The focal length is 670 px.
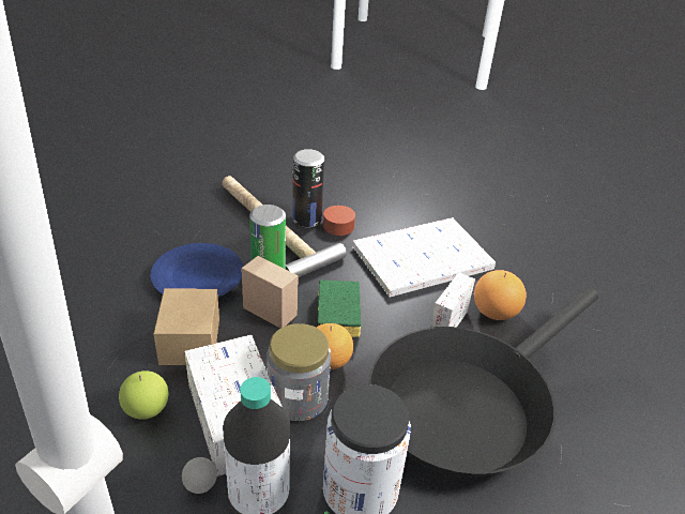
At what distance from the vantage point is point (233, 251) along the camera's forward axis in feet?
3.718

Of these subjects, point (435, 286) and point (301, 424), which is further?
point (435, 286)

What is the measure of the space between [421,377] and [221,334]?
29.6 centimetres

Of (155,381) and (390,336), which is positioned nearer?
(155,381)

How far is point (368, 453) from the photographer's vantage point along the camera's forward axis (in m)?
0.679

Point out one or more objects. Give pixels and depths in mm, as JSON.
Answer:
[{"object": "bottle", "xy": [257, 451], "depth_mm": 670}, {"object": "can", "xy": [307, 187], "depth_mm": 1139}, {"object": "book", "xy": [422, 256], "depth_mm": 1128}]

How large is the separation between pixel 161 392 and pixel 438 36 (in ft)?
4.908

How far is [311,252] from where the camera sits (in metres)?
1.102

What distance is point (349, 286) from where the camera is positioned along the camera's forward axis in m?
1.038

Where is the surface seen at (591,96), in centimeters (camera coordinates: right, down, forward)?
(63.5, -40.8, 170.8)

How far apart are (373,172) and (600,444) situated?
698 mm

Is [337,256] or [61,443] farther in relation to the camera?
[337,256]

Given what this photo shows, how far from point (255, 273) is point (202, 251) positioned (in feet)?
0.597

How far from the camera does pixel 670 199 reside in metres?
1.342

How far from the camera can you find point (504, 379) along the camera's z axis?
0.932 metres

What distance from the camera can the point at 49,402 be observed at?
0.489m

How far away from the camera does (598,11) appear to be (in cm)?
225.5

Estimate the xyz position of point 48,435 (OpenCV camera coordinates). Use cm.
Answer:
(-22.5, 13.7, 51.4)
